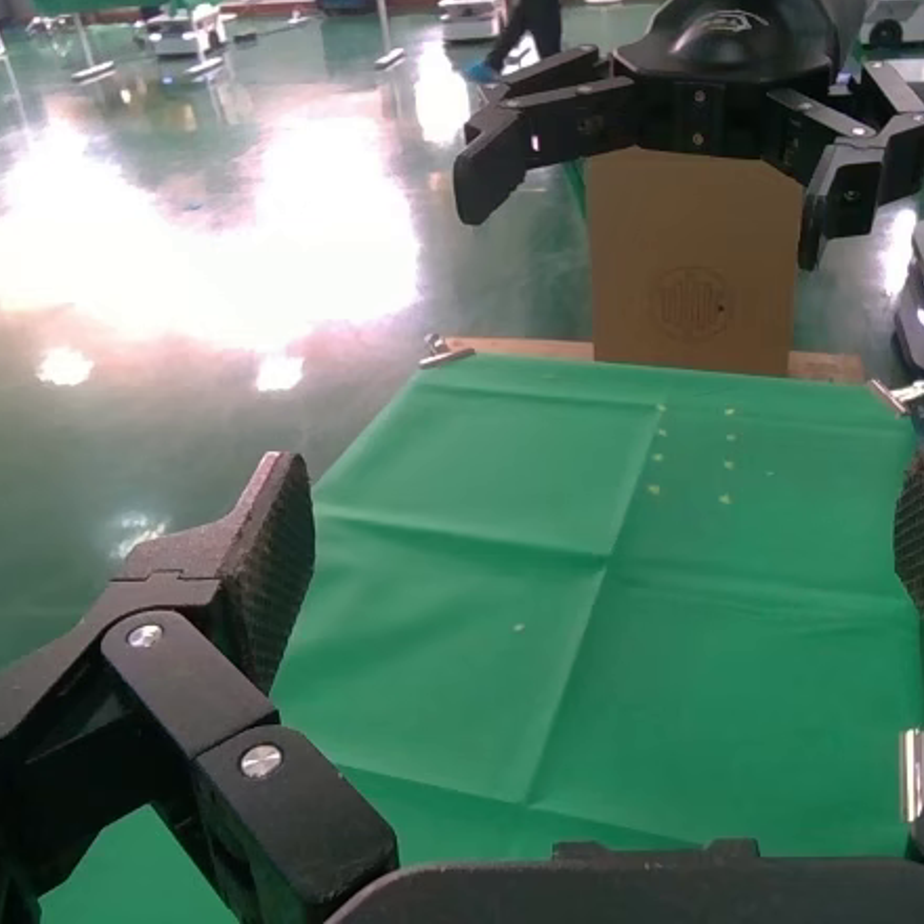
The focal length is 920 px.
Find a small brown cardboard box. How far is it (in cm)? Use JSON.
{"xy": [694, 219], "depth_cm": 167.7}
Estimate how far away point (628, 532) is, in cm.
87.1
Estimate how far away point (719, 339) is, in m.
1.812
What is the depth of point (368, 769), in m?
0.651
